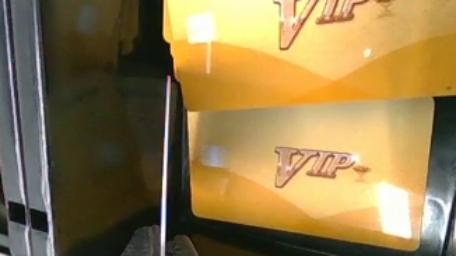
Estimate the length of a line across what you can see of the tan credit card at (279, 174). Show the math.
True size ≈ 8.4 cm
Edge pixels: (190, 174), (427, 174)
Apparent size = 427 - 190 = 237 px
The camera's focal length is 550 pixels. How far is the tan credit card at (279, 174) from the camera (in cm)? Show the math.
Depth = focal length × true size / apparent size = 550 × 8.4 / 237 = 19.5 cm
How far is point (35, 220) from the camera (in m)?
0.158
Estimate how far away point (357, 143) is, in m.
0.179
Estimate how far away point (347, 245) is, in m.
0.198
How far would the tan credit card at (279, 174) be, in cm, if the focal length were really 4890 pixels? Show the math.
Depth = focal length × true size / apparent size = 4890 × 8.4 / 237 = 173.3 cm
